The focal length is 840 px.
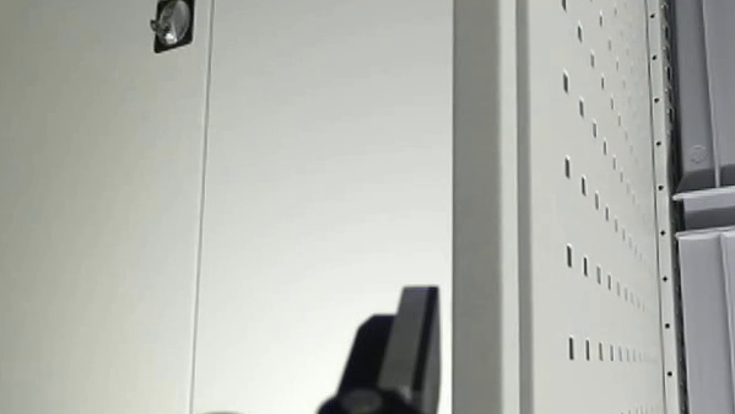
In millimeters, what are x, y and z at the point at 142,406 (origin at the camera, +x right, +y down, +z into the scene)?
(-320, 291, 1291)

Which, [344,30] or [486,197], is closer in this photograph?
[486,197]

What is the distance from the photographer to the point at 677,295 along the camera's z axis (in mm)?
841

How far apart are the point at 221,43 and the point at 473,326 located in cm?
111.7

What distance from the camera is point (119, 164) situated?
1410mm

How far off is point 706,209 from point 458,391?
672 millimetres

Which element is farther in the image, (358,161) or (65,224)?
(65,224)

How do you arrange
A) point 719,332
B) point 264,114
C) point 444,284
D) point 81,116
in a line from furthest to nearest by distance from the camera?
point 81,116, point 264,114, point 444,284, point 719,332

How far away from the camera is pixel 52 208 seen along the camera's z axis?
150.5cm

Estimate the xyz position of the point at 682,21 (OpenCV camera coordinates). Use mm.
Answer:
(345, -204, 880)

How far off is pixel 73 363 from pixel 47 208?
0.274 meters

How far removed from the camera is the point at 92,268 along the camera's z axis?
1.410m

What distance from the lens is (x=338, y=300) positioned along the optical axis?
109.0 centimetres

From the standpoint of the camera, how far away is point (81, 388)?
138.2 cm

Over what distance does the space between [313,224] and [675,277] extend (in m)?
0.489

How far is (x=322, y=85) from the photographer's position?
116.5 centimetres

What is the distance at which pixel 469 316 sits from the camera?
25.0cm
